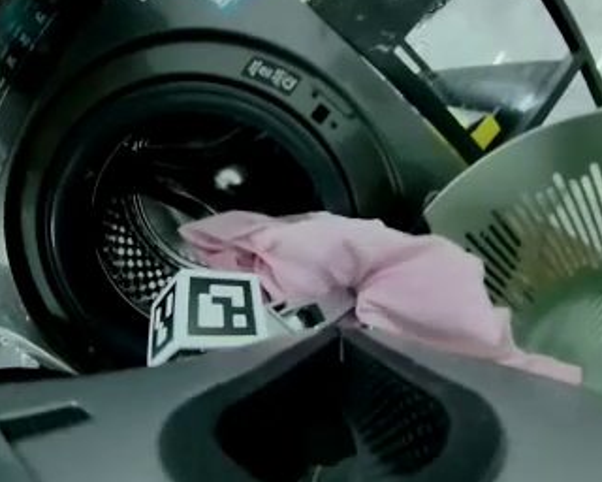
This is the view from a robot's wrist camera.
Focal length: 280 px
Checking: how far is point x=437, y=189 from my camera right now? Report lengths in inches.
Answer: 13.3in
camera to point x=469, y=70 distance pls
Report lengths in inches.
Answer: 31.2in
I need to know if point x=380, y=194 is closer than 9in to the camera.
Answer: no
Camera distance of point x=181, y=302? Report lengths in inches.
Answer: 8.1in
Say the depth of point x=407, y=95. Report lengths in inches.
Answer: 17.0in
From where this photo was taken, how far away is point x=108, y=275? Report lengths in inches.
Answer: 15.6in
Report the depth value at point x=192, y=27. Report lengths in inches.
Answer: 8.7in
